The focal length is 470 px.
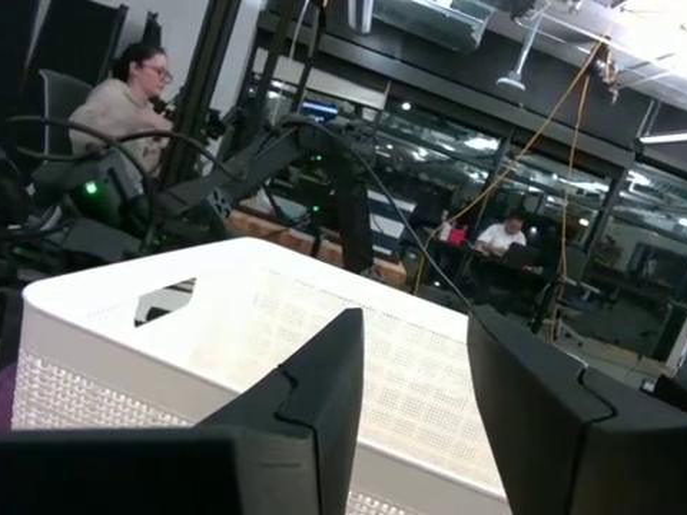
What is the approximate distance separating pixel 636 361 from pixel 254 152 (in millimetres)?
4631

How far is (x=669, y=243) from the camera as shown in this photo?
4.00 meters

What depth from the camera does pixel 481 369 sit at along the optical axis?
0.10 meters

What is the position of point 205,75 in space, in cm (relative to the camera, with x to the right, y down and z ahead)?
(-20.2, -26.9, 70.6)

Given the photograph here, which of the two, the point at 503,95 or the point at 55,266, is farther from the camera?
the point at 503,95

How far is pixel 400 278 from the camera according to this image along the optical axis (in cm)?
173.5

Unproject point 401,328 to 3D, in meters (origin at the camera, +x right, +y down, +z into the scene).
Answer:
(0.059, 0.071, 0.471)

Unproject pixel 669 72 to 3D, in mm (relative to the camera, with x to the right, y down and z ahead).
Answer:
(2539, -1448, 3425)

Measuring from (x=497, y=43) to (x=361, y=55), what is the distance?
119.1cm

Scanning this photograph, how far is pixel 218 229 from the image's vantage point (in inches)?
21.69

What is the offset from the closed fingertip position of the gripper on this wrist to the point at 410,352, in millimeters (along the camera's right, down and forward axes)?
(48, 78, 362)

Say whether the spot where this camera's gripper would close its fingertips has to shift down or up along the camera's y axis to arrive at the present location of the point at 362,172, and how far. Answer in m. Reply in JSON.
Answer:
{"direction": "up", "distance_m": 0.136}

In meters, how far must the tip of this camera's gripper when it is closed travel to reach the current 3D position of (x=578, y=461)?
0.05

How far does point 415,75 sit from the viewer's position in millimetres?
4075

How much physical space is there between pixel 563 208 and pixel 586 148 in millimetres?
566

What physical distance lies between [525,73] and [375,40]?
4.427ft

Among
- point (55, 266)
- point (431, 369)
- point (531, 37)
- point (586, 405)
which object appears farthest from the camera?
point (531, 37)

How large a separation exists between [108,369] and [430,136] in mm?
4160

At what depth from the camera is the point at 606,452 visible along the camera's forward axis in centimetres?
5.3

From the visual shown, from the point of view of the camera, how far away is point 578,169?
4.04 metres

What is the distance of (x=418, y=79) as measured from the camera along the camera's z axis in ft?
13.37

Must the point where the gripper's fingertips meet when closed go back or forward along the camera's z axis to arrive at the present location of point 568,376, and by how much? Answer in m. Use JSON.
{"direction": "back", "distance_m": 0.038}

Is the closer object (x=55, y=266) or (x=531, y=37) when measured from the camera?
(x=55, y=266)

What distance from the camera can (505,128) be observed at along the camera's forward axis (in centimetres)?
406.2

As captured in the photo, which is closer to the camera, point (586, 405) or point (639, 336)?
point (586, 405)

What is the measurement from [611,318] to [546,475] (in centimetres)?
474.3

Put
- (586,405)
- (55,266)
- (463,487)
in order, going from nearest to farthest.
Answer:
(586,405)
(463,487)
(55,266)
